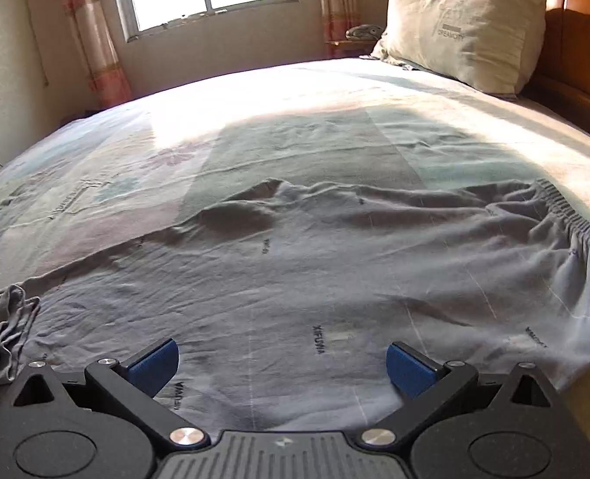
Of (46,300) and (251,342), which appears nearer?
(251,342)

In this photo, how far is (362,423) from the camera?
0.123 meters

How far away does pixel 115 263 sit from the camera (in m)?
0.240

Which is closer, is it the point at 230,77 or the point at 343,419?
the point at 343,419

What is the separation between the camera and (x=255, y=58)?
224.7cm

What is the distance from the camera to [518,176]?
283mm

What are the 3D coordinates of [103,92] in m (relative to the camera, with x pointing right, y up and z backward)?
(-1.519, 1.226, -2.104)

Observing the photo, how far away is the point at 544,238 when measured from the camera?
0.189m

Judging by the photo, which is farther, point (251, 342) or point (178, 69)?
point (178, 69)

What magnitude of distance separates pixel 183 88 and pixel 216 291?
1342 mm

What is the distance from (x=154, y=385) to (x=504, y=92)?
0.822 meters

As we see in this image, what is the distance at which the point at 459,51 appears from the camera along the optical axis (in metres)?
0.628

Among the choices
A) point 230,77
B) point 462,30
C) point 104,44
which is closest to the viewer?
point 462,30

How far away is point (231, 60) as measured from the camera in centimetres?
224.4

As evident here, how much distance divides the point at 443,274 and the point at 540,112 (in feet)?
2.001

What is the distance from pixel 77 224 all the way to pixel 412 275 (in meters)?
0.376

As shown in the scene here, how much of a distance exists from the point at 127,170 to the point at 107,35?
8.059ft

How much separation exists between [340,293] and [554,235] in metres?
0.170

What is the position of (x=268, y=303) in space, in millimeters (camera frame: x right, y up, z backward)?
(-16, -38, -191)

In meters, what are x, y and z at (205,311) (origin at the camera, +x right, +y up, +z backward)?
(-0.056, -0.044, -0.193)

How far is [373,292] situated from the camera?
0.185m

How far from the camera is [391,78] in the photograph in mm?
772

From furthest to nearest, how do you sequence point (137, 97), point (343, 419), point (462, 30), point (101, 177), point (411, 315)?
point (137, 97) → point (462, 30) → point (101, 177) → point (411, 315) → point (343, 419)
